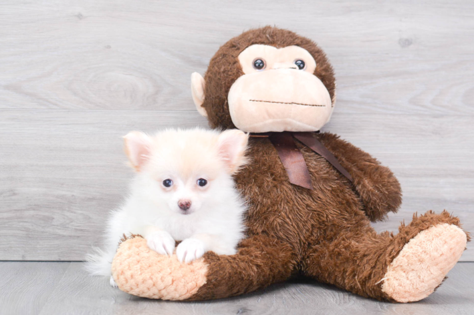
width (the white pomeranian puppy): 20 cm.
width of the brown plush monkey toy in scene: 35 cm.
the white pomeranian puppy camera distance: 88 cm.
range to the brown satin ribbon bow: 98 cm.
distance between the white pomeranian puppy at [180, 195] and the brown plush monkey toy at [297, 189]: 18 cm.
